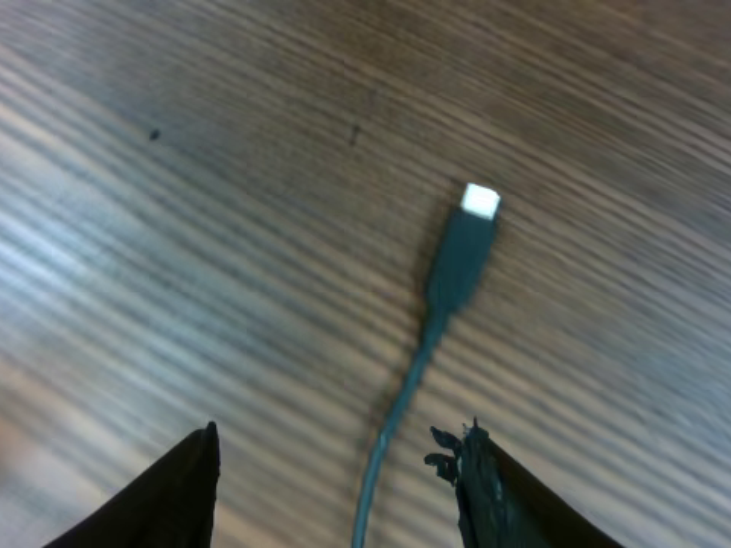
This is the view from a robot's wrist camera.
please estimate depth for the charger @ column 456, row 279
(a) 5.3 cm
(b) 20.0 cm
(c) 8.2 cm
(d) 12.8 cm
d
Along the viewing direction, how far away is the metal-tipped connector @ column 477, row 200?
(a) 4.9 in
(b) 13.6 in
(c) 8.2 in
a
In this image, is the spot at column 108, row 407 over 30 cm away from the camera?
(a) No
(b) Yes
a
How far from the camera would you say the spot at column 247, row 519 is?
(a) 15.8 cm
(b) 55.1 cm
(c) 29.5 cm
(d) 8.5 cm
a
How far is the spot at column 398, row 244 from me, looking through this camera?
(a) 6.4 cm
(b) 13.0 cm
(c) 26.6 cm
b
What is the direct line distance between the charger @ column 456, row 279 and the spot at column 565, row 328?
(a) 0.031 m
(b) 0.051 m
a
